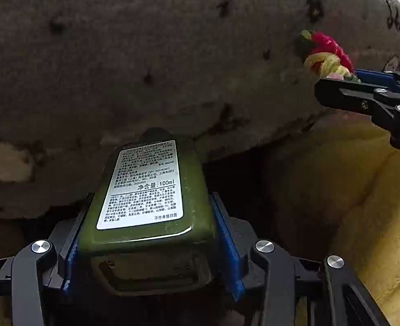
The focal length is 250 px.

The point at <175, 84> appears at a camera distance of 16.0 cm.
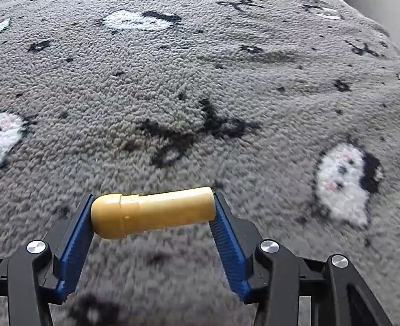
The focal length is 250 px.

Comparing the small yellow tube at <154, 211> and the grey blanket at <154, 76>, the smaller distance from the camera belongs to the small yellow tube.
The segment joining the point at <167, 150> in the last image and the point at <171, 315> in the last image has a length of 10.9 cm.
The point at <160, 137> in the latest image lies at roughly 18.0 cm from the camera.
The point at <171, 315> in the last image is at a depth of 11.7 cm.
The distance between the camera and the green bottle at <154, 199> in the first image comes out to 8.7 cm.
